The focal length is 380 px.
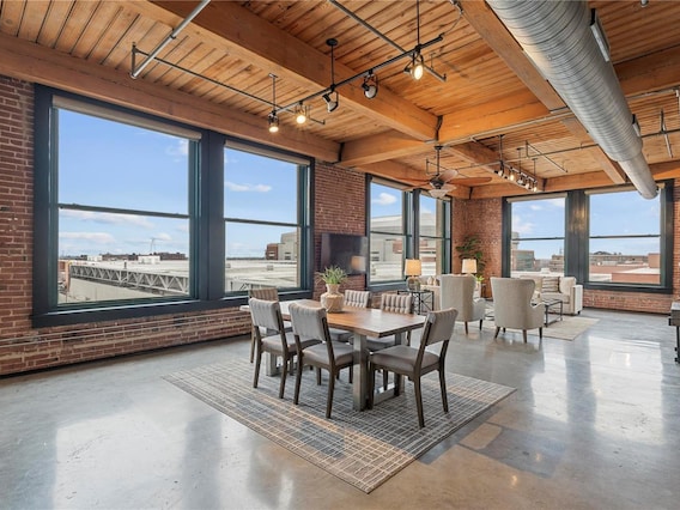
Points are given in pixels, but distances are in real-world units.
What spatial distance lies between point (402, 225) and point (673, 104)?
5258mm

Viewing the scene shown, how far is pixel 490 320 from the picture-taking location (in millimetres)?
7415

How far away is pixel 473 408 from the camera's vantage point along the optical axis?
10.3 feet

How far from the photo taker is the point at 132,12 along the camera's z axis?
3.20 m

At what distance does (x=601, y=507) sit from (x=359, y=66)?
4.09m

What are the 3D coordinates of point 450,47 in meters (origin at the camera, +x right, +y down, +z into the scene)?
(1.06, -1.98, 3.56)

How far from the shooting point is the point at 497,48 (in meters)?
3.02

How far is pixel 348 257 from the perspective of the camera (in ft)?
23.8

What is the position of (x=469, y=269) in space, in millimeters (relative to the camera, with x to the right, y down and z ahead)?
(2932, 334, 8423)

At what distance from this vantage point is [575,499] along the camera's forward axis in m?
1.98

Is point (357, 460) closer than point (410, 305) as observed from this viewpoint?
Yes

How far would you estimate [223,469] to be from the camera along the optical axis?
2264 millimetres

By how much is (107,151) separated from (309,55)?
285 cm

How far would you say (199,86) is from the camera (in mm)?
4703

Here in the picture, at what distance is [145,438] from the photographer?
2636mm

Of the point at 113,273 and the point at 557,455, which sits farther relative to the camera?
the point at 113,273

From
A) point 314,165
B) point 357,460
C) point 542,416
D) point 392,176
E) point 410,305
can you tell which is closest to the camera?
point 357,460

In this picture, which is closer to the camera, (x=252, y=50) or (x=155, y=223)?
(x=252, y=50)

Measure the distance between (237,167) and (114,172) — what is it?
174 cm

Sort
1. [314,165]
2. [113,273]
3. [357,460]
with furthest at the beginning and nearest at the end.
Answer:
[314,165] > [113,273] > [357,460]

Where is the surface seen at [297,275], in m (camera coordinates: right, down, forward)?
(-0.77, 0.38, 6.84)

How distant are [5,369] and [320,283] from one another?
173 inches

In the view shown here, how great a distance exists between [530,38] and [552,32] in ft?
0.36
